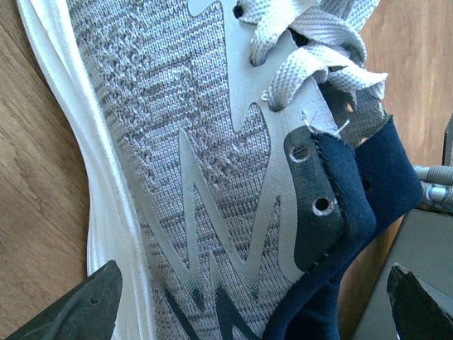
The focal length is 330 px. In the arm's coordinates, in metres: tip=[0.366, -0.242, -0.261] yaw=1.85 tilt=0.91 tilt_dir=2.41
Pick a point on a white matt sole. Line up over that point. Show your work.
White matt sole: pixel (99, 183)
Going straight down, the gripper lands at: (251, 272)
Offset right in the image ~ -0.016 m
Offset up in the image ~ 0.025 m
Image right, in the arm's axes = (cos(yaw), sin(yaw)) = (cos(1.85), sin(1.85)) = (-0.276, 0.961)
Image up, in the arm's axes = (-sin(yaw), cos(yaw)) = (-0.961, -0.276)
Move = offset right * image right + offset up * image up = -0.016 * (-0.276, 0.961) + 0.025 * (-0.961, -0.276) = (-0.020, -0.022) m
Target = tip + move = (0.366, -0.242) + (-0.020, -0.022) = (0.346, -0.264) m
Distance to move = sqrt((-0.020)**2 + (-0.022)**2) = 0.030 m
Lined up already (within 0.02 m)? 0.030 >= 0.02, so no
